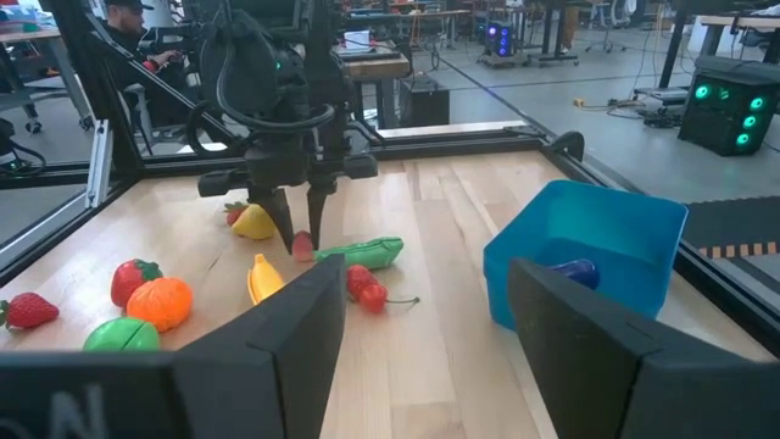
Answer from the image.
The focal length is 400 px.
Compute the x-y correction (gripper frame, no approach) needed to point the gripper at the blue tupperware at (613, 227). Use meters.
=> right: 0.226 m, down: 0.099 m
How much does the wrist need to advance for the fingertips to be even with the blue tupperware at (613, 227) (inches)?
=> about 11.5 in
